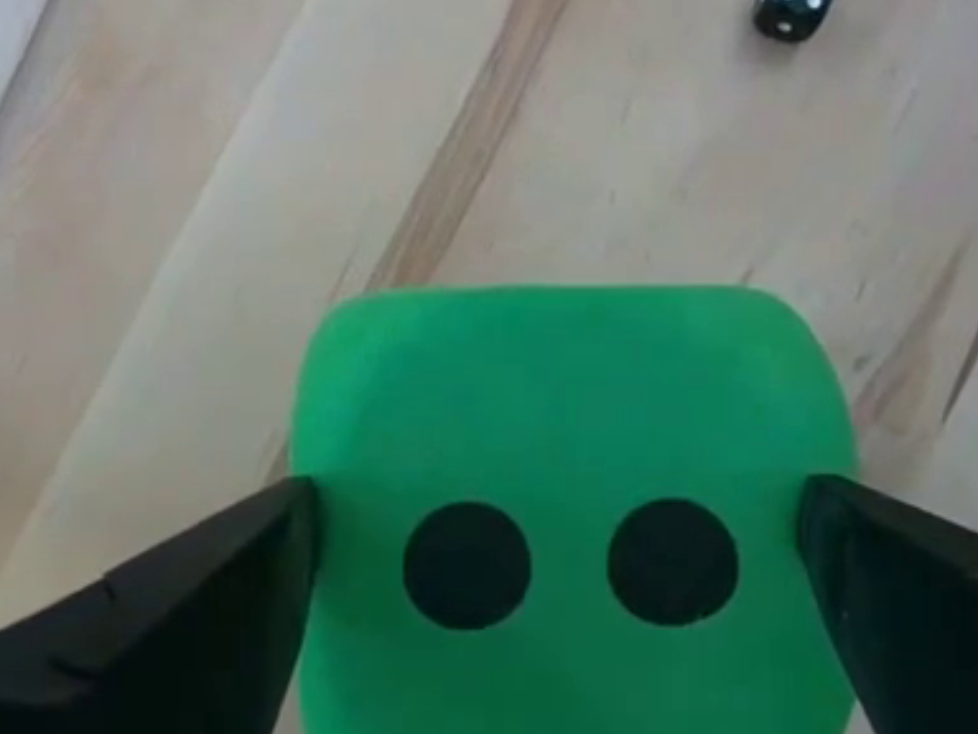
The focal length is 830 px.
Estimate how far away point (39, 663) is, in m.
0.060
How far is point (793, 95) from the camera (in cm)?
18.9
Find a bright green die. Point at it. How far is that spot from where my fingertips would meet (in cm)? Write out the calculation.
Where the fingertips would meet: pixel (567, 505), depth ≈ 11.0 cm
Bright green die: pixel (553, 403), depth ≈ 10.6 cm
Ahead = object depth - fingertip depth = 10.6 - 11.0 = -0.4 cm
Right of the fingertips ≈ -0.2 cm
Down from the fingertips ≈ -1.4 cm
Total distance = sqrt(ahead^2 + right^2 + down^2) = sqrt((-0.4)^2 + (-0.2)^2 + (-1.4)^2) = 1.5 cm
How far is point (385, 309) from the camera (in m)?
0.111
